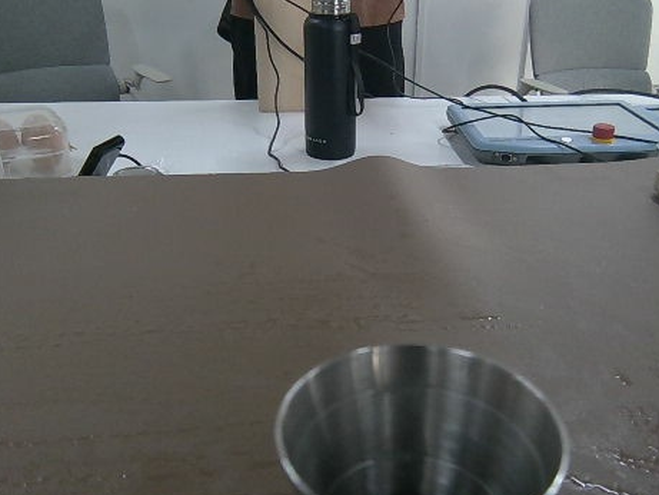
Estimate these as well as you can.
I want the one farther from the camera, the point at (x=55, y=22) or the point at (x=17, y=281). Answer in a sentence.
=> The point at (x=55, y=22) is further.
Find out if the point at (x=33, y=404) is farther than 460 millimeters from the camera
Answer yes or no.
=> No
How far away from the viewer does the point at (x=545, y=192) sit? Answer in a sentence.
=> It's about 518 millimeters away.
